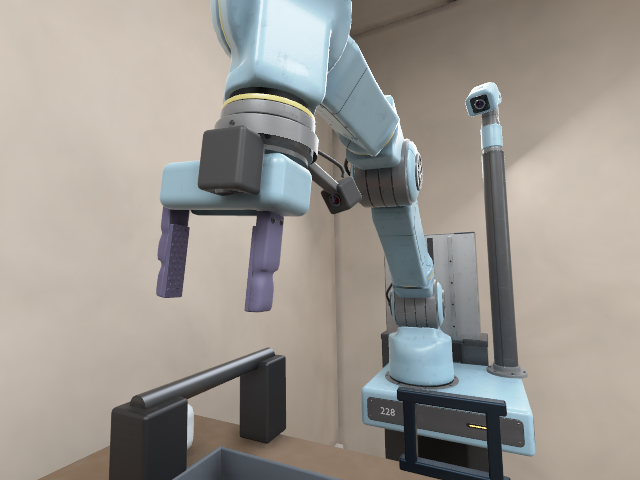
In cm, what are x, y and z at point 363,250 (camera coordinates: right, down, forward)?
(27.1, 6.5, 210.4)

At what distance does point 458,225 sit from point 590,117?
2.587ft

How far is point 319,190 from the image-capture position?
2.03 m

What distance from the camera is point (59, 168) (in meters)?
0.78

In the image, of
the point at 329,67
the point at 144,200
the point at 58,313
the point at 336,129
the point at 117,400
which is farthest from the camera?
the point at 144,200

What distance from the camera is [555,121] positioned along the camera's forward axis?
1.71 m

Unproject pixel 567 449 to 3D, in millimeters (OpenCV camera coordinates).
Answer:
(1165, 986, 1590)

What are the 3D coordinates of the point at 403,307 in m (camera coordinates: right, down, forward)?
(0.191, 0.155, 0.774)

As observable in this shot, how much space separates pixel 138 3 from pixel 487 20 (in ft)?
5.91

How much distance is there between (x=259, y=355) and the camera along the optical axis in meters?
0.66

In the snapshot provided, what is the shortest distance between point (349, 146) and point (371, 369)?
185.3 cm

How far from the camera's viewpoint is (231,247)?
1.29 m

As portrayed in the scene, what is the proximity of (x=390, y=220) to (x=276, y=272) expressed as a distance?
3.513 ft

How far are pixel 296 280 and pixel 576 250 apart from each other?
1371mm

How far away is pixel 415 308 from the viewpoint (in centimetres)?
76.5

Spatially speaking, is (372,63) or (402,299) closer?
(402,299)

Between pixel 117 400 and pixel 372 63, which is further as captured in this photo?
pixel 372 63

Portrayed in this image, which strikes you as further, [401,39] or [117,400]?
[401,39]

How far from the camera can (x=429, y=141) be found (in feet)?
6.48

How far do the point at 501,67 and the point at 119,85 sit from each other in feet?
6.10

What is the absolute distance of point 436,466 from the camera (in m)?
0.41

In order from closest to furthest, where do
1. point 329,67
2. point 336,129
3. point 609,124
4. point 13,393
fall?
point 329,67 → point 336,129 → point 13,393 → point 609,124

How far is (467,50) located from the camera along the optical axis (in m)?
1.92
